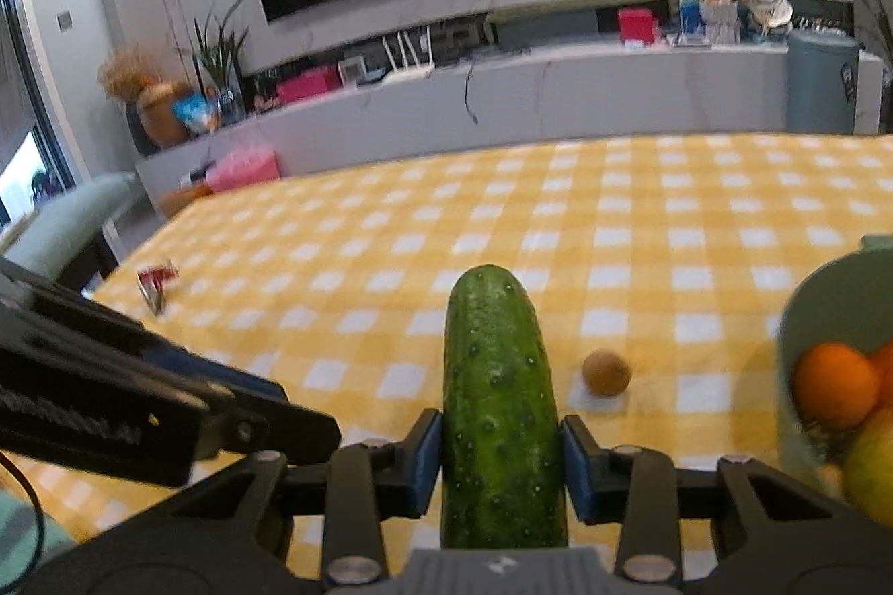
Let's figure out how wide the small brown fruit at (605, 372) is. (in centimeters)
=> 2.9 centimeters
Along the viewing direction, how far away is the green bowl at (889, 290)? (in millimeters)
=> 217 millimeters
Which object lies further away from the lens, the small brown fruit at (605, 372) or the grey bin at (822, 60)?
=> the grey bin
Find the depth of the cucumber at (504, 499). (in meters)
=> 0.116 meters
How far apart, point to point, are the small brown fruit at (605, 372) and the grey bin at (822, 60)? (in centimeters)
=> 149.7 centimeters
